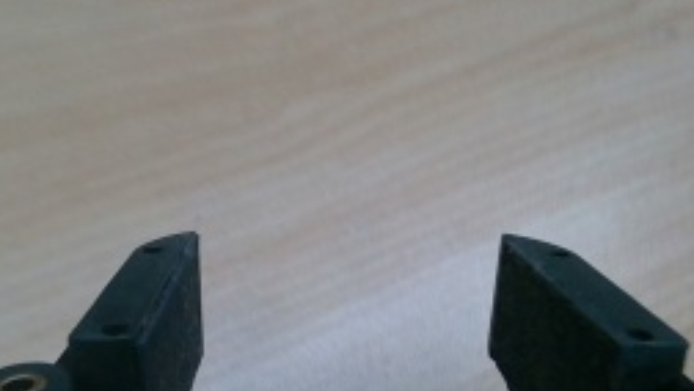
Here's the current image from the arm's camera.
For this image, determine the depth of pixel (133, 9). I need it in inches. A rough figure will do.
10 in.
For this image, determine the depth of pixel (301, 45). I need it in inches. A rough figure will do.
9 in.
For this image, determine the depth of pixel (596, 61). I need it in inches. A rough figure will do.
9 in.
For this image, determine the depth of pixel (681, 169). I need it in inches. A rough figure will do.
8 in.
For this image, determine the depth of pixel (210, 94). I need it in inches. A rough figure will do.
8 in.
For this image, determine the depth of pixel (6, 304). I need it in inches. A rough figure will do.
6 in.
